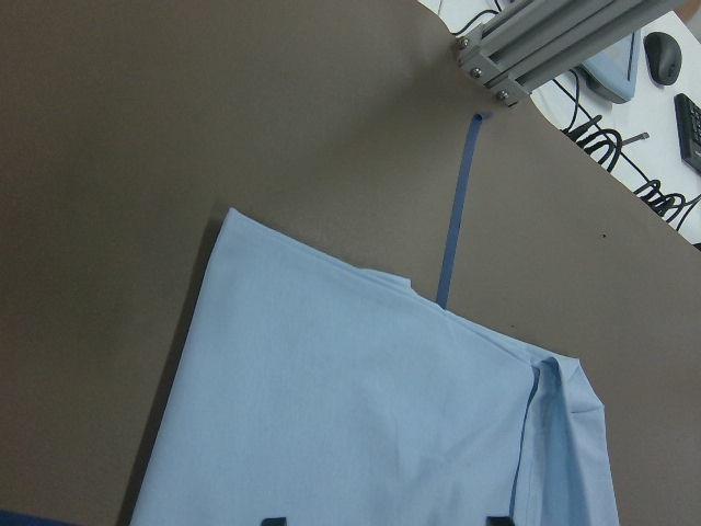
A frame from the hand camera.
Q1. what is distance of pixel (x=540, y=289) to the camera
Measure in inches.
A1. 16.4 inches

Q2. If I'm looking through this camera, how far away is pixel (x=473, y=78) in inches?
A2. 16.4 inches

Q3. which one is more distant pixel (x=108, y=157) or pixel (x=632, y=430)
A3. pixel (x=632, y=430)

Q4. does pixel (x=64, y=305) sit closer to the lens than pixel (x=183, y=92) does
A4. yes

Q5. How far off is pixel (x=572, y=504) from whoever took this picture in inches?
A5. 14.5 inches

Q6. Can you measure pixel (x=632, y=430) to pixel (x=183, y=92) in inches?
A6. 17.6 inches

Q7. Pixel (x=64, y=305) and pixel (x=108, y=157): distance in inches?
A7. 2.9 inches

